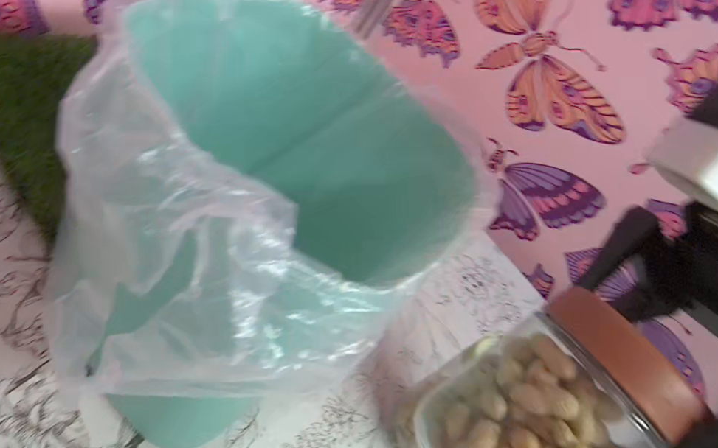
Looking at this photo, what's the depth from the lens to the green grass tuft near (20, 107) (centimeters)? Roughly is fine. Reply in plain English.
The range from the camera to the green grass tuft near (20, 107) is 43 centimeters.

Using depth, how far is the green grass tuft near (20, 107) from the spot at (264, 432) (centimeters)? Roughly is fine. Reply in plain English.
The straight-line distance between the green grass tuft near (20, 107) and the spot at (264, 432) is 37 centimeters.

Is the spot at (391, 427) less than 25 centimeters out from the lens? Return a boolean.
False

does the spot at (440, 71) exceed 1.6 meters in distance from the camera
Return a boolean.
False

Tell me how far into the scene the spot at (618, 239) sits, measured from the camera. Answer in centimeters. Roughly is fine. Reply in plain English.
In this image, the depth of the spot at (618, 239) is roughly 31 centimeters.

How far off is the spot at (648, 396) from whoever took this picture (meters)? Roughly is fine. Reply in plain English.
The estimated depth of the spot at (648, 396) from the camera is 0.25 meters.

